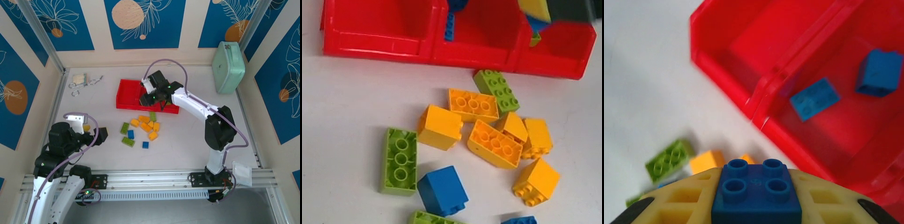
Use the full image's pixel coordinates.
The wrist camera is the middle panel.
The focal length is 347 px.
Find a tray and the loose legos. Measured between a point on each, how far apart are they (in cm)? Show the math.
Tray: at (376, 44), depth ≈ 37.4 cm
Loose legos: at (493, 144), depth ≈ 39.9 cm
Offset across the image ≈ 17.1 cm
Depth offset = 39.9 − 37.4 = 2.5 cm
Distance = √(offset across the image² + depth offset²) = √(17.1² + 2.5²) = 17.3 cm
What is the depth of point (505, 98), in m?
0.44
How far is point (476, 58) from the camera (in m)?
0.43
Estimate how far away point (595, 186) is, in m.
0.45
